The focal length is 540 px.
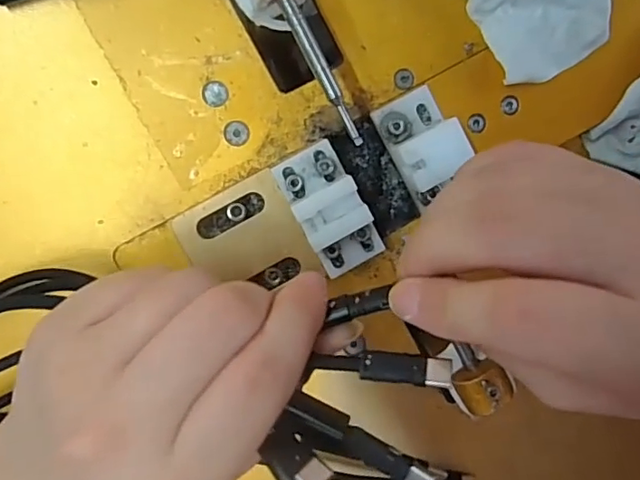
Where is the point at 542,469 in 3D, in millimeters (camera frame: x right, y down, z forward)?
(103, 105, 253)

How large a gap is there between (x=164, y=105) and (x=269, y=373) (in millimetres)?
126

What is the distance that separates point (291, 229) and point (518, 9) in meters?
0.129

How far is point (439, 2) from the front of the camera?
8.65 inches

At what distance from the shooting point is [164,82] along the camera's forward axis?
0.217m

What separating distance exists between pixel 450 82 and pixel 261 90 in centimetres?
7.8

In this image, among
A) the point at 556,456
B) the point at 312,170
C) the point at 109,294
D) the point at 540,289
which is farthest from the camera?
the point at 556,456

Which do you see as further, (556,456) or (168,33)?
(556,456)

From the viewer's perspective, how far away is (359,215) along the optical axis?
8.03 inches

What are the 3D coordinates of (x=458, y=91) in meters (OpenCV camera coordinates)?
(0.057, -0.062, 0.215)

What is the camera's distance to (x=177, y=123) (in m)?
0.219

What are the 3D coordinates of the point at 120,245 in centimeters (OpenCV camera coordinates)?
(-8.0, 0.1, 22.5)

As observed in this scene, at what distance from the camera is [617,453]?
261 mm

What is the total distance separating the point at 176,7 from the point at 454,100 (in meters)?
0.118

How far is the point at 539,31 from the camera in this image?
0.208 metres

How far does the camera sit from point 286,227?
0.721 feet

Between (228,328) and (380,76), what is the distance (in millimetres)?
130

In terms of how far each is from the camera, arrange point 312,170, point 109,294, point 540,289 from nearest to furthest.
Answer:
point 540,289 < point 109,294 < point 312,170

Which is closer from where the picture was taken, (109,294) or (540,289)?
(540,289)

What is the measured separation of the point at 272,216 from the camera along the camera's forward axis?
219 mm

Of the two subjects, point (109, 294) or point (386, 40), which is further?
point (386, 40)

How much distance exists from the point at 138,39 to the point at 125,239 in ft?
0.263

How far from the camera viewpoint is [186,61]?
215mm
